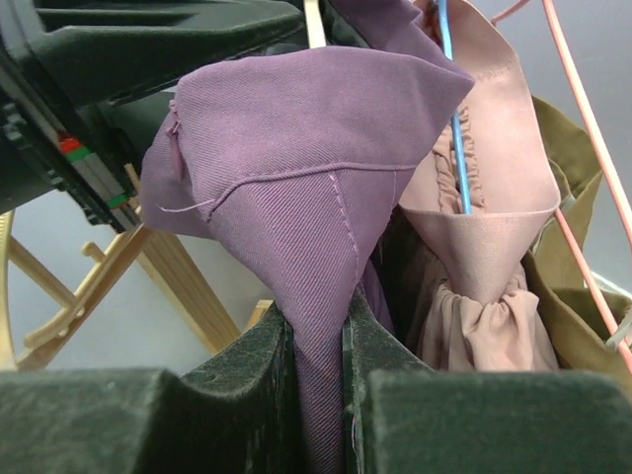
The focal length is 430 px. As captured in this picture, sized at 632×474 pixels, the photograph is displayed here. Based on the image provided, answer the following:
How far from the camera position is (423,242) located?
0.697 feet

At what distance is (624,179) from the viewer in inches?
19.31

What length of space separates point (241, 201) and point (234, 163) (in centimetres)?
1.0

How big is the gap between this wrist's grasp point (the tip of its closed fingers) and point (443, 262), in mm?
81

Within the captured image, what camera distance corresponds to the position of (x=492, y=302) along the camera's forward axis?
18.8 centimetres

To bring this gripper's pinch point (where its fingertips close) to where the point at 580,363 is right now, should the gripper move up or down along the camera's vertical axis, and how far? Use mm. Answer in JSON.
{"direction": "down", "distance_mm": 41}

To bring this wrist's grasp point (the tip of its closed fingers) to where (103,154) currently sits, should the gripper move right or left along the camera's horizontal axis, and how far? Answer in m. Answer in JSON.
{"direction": "left", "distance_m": 0.076}

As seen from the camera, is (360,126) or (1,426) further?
(360,126)

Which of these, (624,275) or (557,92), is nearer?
(557,92)

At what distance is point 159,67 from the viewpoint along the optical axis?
137 millimetres

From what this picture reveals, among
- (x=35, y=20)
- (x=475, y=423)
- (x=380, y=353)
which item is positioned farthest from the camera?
(x=35, y=20)

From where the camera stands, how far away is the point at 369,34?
0.193 m

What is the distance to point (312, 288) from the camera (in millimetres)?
107

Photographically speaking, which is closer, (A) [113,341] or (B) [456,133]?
(B) [456,133]

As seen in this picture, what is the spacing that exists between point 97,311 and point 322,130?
54.5cm

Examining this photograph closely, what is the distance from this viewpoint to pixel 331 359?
0.105 m

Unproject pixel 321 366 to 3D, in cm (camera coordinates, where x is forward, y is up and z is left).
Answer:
(10.5, -3.2, -0.1)

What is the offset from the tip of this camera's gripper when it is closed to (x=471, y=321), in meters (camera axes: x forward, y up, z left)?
(0.040, -0.018, -0.067)

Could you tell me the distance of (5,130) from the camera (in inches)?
5.16

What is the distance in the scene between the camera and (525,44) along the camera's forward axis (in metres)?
0.524

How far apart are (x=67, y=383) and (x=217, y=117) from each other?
93 mm

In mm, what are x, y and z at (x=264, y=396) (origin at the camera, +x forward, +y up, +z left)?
(66, -24, 8)

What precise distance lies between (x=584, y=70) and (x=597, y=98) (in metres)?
0.035

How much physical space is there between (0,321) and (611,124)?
23.08 inches

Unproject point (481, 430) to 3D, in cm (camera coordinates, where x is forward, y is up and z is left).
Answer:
(3.0, -1.4, -1.2)

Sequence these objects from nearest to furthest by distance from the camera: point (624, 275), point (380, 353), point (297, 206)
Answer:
point (380, 353), point (297, 206), point (624, 275)

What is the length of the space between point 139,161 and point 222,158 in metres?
0.075
